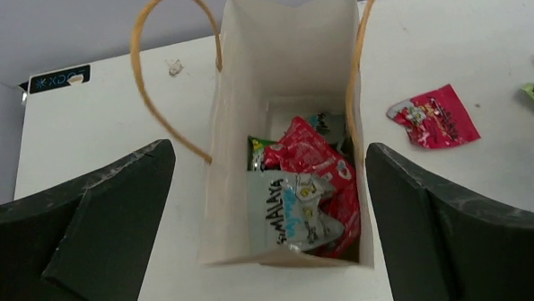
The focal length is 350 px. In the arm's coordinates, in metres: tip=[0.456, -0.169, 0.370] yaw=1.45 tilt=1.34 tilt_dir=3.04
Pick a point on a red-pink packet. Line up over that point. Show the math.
Red-pink packet: at (437, 122)
Going straight down, the gripper lands at: (296, 228)
Gap right in the image ≈ 0.197 m
Gap up in the image ≈ 0.154 m
Image right, in the arm's axes = (cos(yaw), sin(yaw)) = (cos(1.45), sin(1.45)) = (0.121, 0.993)
Image up, in the arm's axes = (-sin(yaw), cos(yaw)) = (-0.993, 0.121)
Move = gap right · image right + gap up · image up = 0.197 · (0.121, 0.993) + 0.154 · (-0.993, 0.121) = (-0.129, 0.214) m
Target = tip + move = (0.456, -0.169) + (-0.129, 0.214) = (0.327, 0.045) m
Length of the move = √((-0.129)² + 0.214²) = 0.250 m
Already lined up (within 0.02 m)? 0.250 ≥ 0.02, so no
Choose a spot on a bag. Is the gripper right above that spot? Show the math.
Bag: at (288, 61)
Going straight down, the gripper lands at: (296, 228)
Gap right in the image ≈ -0.004 m
Gap up in the image ≈ 0.163 m
Image right, in the arm's axes = (cos(yaw), sin(yaw)) = (cos(1.45), sin(1.45)) = (0.121, 0.993)
Image up, in the arm's axes = (-sin(yaw), cos(yaw)) = (-0.993, 0.121)
Move = gap right · image right + gap up · image up = -0.004 · (0.121, 0.993) + 0.163 · (-0.993, 0.121) = (-0.162, 0.016) m
Target = tip + move = (0.456, -0.169) + (-0.162, 0.016) = (0.294, -0.153) m
Length of the move = √((-0.162)² + 0.016²) = 0.163 m
Lined up (within 0.02 m)? 0.163 ≥ 0.02, so no
